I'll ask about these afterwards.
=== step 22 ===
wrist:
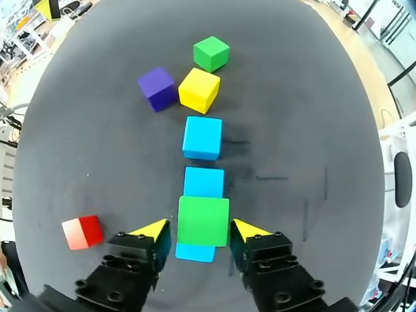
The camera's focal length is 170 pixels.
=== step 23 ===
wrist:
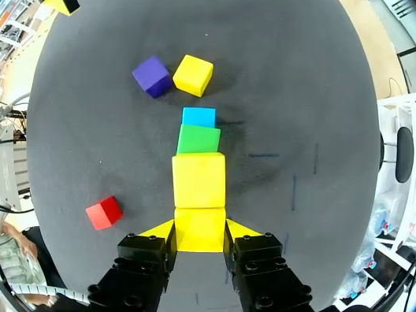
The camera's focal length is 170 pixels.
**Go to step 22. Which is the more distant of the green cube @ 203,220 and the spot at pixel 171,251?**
Farther: the spot at pixel 171,251

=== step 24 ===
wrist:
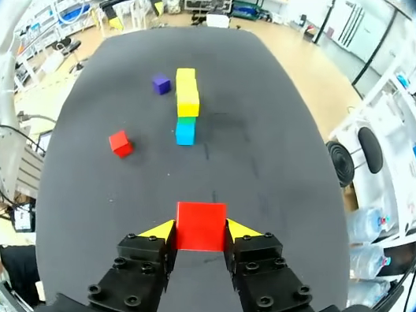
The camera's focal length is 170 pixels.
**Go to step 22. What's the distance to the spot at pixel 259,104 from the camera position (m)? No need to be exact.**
Depth: 0.18 metres.

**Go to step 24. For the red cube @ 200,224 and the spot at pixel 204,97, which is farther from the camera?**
The spot at pixel 204,97 is the more distant one.

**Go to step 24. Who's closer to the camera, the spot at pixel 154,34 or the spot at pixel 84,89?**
The spot at pixel 84,89.

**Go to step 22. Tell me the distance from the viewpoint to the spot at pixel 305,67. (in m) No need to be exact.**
Somewhere near 0.20 metres.

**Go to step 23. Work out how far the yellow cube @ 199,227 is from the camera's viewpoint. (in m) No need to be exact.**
Looks like 0.09 metres.

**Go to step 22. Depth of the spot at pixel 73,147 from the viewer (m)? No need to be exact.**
0.16 metres or so.

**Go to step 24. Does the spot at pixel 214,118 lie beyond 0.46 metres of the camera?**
No

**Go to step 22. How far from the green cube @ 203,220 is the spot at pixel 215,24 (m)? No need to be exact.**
0.28 metres or so.

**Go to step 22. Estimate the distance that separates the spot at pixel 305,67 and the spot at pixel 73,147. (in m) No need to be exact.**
roughly 0.34 metres

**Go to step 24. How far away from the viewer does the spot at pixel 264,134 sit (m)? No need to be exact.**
It's 0.33 metres away.

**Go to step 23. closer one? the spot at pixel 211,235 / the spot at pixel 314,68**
The nearer one is the spot at pixel 211,235.

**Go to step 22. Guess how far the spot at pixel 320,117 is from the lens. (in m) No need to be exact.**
It's roughly 0.18 metres from the lens.

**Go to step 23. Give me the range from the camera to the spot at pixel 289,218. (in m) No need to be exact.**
The depth is 0.19 metres.

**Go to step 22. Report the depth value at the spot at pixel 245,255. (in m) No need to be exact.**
Maybe 0.07 metres.

